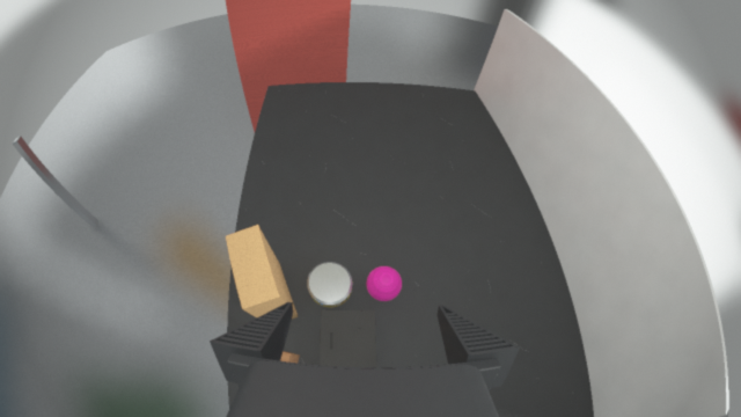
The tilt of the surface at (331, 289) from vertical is 90°.
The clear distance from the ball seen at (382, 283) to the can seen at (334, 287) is 2.6 centimetres.
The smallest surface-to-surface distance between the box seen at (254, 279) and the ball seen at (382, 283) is 14.1 centimetres.
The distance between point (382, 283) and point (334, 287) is 9.1 centimetres.
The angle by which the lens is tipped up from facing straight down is 33°.
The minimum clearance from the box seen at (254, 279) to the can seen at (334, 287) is 3.8 centimetres.
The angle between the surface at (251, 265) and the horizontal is 0°.
